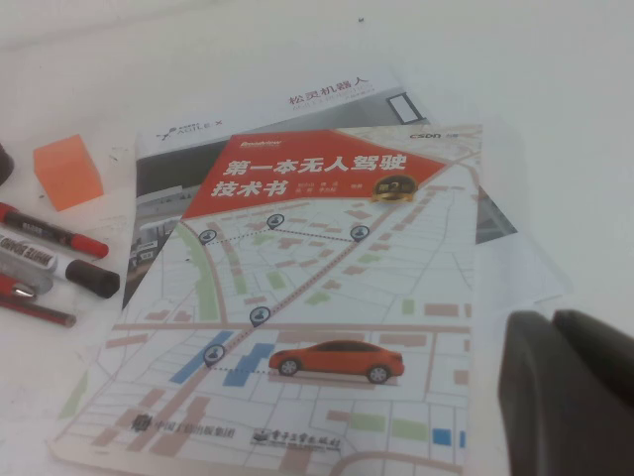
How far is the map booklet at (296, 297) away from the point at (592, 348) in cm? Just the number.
20.8
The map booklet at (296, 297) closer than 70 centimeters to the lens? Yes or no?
yes
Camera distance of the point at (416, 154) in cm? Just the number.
36.4
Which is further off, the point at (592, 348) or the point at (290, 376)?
point at (290, 376)
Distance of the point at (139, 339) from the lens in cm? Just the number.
29.8
